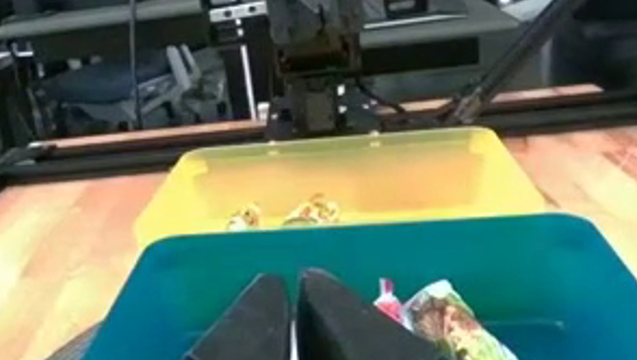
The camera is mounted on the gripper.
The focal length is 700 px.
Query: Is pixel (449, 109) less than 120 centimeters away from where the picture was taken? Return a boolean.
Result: True
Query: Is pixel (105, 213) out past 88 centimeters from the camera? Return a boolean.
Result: False
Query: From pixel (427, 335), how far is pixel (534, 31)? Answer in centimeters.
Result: Around 44.9 centimeters
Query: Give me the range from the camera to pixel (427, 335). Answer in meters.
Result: Around 0.394 meters
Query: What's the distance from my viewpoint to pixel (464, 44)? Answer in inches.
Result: Around 42.6 inches
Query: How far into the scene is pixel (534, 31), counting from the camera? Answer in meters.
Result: Around 0.742 meters
